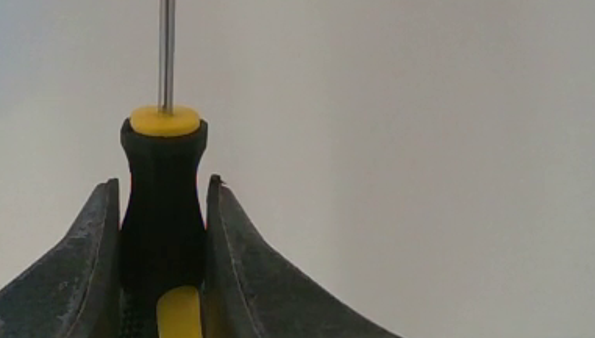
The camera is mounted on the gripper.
Any screwdriver in view?

Yes

From where this photo was taken, how far away is the surface at (x=520, y=2)? Answer in cm. Leave out the unit.

45.3

